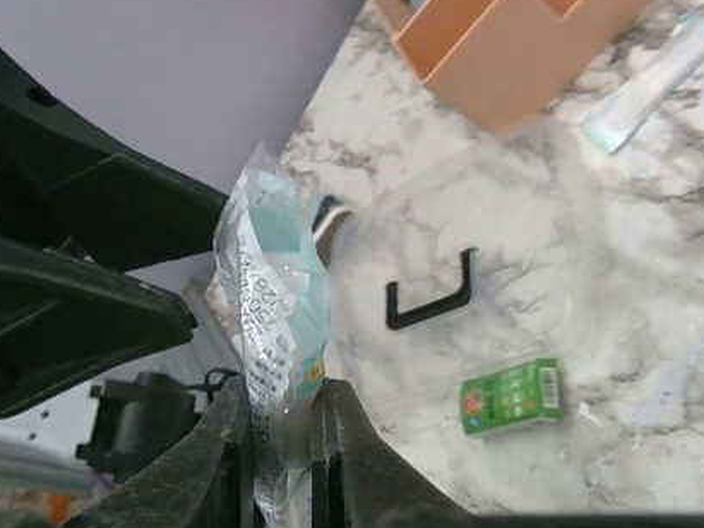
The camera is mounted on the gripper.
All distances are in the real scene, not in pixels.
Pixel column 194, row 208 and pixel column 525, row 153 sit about 319mm from each other.
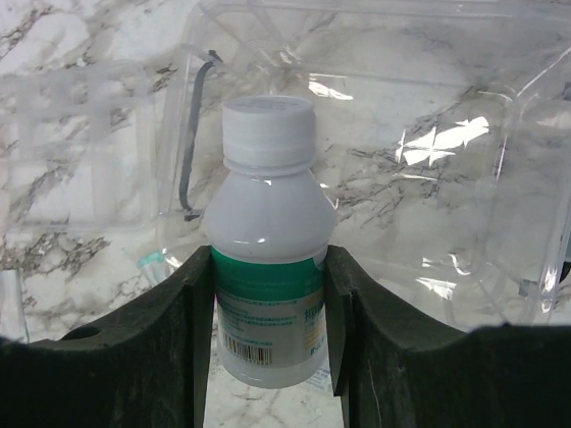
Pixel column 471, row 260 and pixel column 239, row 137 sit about 254mm from each other.
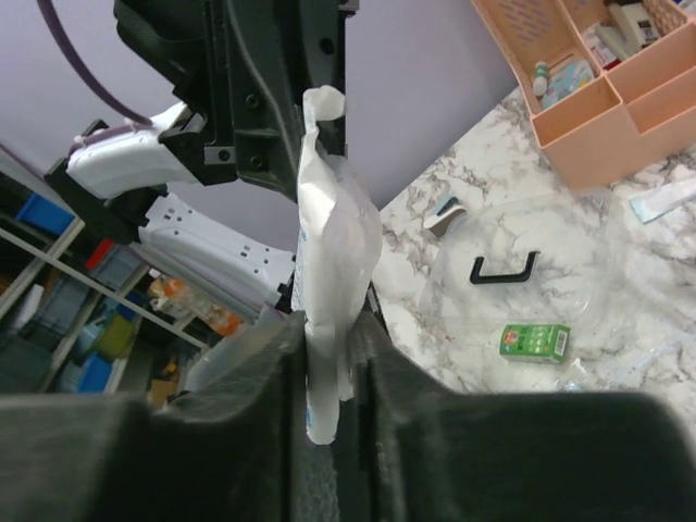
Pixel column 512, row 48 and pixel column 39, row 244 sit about 2273mm from each other.
